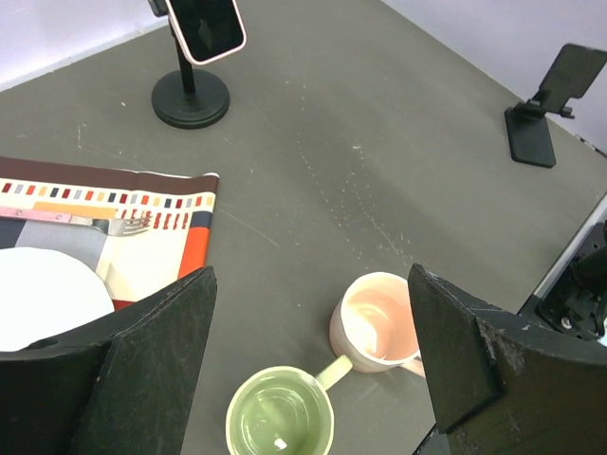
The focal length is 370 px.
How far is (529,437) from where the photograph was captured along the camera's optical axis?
0.07m

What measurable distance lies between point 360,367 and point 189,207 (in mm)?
279

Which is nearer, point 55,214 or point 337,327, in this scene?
point 337,327

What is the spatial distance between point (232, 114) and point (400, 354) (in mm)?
406

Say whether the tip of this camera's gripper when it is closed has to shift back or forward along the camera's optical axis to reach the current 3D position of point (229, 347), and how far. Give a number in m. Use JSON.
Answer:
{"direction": "forward", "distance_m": 0.252}

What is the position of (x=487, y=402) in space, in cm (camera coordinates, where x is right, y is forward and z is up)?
(3.9, 8.1, -3.8)

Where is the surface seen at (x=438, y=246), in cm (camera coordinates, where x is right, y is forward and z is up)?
(17.4, 49.3, -2.5)

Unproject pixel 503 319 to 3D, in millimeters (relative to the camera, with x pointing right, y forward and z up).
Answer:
(47, 89, -22)

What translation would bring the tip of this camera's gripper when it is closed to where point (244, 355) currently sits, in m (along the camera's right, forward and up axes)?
(-0.070, 0.249, -0.119)

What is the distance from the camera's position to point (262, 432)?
36.0cm

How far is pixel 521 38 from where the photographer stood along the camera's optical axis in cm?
65.3

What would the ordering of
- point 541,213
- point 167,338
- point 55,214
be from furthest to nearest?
point 541,213 > point 55,214 > point 167,338

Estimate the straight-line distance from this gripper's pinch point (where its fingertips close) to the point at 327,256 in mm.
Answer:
318

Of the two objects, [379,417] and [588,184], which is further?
[588,184]

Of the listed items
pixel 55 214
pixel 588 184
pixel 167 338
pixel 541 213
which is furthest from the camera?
pixel 588 184

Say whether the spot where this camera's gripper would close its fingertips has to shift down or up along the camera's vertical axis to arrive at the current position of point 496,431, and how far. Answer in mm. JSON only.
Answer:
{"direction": "down", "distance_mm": 24}

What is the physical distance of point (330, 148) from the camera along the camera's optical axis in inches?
21.55

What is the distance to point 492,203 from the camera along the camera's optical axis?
0.54m

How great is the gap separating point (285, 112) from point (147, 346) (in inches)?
20.62

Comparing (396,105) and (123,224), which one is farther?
(396,105)

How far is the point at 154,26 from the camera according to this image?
62.6cm

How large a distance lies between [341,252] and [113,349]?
15.95 inches

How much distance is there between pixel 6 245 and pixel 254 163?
0.31 m

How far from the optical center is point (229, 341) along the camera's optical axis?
403 millimetres

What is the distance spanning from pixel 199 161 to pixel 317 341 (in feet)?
0.94

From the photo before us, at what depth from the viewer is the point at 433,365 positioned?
11.6cm

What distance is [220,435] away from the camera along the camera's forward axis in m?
0.36
